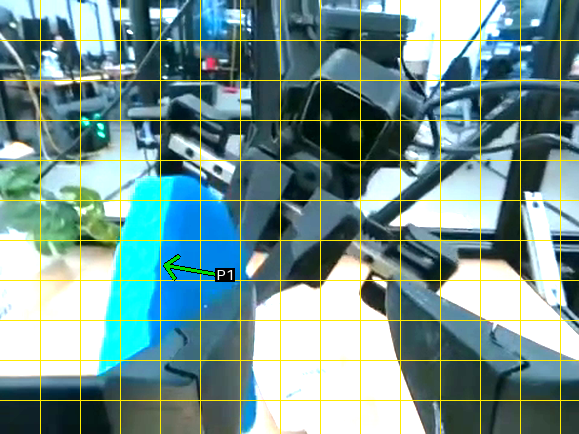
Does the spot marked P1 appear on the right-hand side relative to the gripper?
No.
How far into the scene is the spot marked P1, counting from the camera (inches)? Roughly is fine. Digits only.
4
